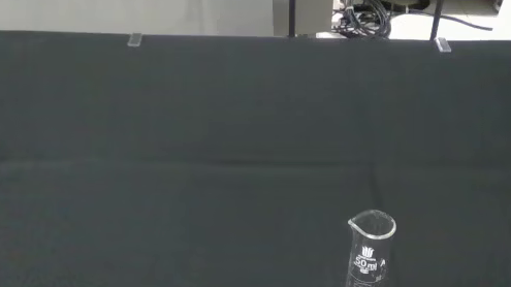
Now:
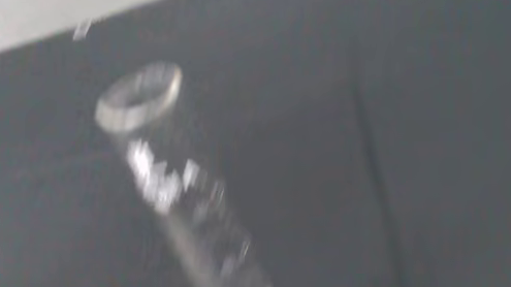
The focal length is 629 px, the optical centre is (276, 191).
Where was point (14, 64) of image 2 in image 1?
[73, 50]
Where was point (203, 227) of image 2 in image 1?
[374, 285]
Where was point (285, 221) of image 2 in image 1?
[326, 260]
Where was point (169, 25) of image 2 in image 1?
[219, 62]
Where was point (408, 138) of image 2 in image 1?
[411, 223]
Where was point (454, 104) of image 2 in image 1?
[442, 207]
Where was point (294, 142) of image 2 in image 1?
[330, 202]
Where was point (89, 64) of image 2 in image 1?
[148, 75]
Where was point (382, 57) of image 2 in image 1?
[393, 152]
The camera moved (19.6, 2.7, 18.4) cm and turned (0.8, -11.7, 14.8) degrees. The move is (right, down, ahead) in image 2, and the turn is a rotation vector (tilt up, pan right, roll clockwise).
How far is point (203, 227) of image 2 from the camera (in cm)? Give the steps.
Match in image 1: (374, 285)
Lens distortion: small
Corrected for the turn = (374, 285) rotated by (-0.8, 11.7, -14.8) degrees = (535, 253)
Disparity in x = 535 - 203 = 332 px
Pixels from centre = 535 - 276 = 259 px
Depth = (focal length * move right - pixels from centre * move ahead) / disparity = (629 * 19.6 - 259 * 18.4) / 332 = (12328.4 - 4765.6) / 332 = 7562.8 / 332 = 22.8 cm
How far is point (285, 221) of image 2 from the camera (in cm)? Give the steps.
Match in image 1: (326, 260)
Lens distortion: small
Corrected for the turn = (326, 260) rotated by (-0.8, 11.7, -14.8) degrees = (476, 239)
Disparity in x = 476 - 285 = 191 px
Pixels from centre = 476 - 276 = 200 px
Depth = (focal length * move right - pixels from centre * move ahead) / disparity = (629 * 19.6 - 200 * 18.4) / 191 = (12328.4 - 3680) / 191 = 8648.4 / 191 = 45.3 cm
